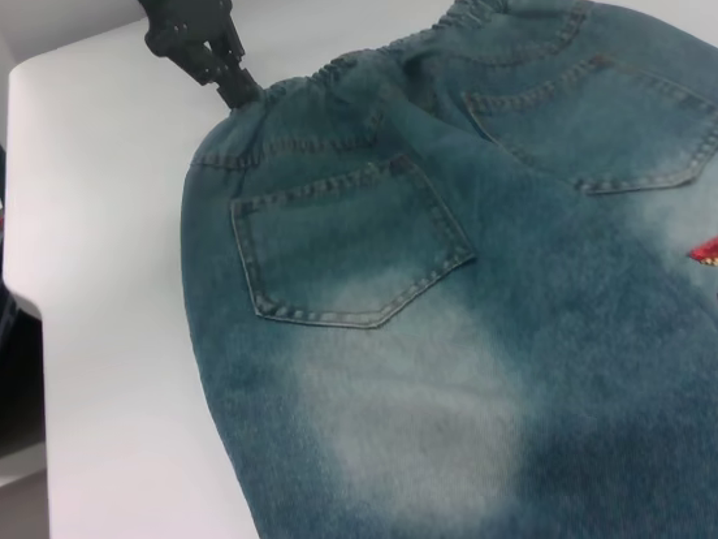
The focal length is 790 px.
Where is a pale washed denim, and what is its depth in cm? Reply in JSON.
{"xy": [455, 319], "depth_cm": 37.6}
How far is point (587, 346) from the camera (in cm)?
33.8
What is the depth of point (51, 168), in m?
0.611
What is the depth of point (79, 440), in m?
0.377
